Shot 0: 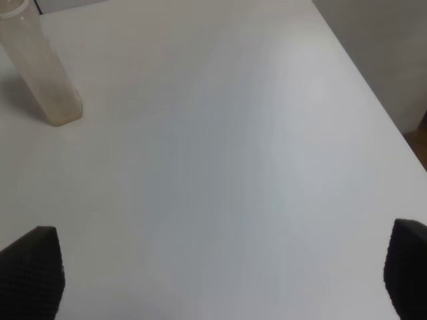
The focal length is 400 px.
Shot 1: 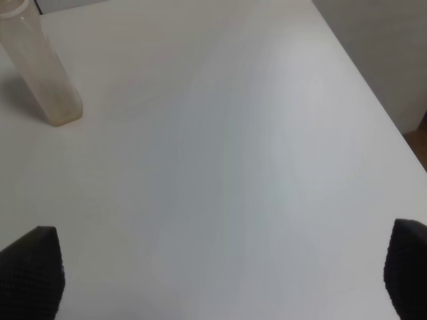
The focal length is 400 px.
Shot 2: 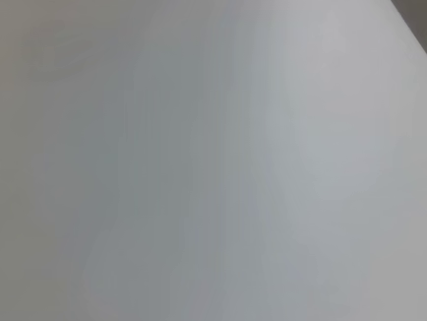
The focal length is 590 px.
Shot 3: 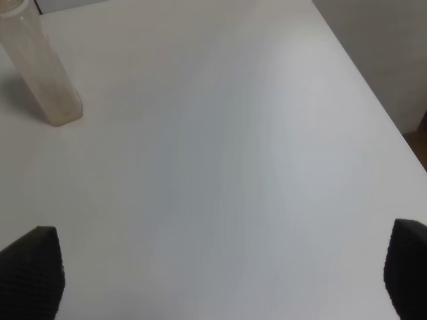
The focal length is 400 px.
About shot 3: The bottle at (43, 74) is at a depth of 43.4 cm.
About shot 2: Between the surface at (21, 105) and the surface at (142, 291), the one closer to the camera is the surface at (142, 291).
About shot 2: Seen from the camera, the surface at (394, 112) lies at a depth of 43.5 cm.
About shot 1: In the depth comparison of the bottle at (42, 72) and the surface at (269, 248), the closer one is the surface at (269, 248).
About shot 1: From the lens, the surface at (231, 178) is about 41.2 cm away.
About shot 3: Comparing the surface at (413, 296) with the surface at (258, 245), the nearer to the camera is the surface at (413, 296).
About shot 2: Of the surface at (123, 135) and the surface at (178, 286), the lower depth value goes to the surface at (178, 286).
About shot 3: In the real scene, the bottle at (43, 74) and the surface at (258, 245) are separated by 28.9 cm, point to point.
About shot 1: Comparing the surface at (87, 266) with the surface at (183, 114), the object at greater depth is the surface at (183, 114).
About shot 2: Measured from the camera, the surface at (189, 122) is 43.8 cm away.
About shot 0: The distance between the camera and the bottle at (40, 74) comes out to 43.3 cm.
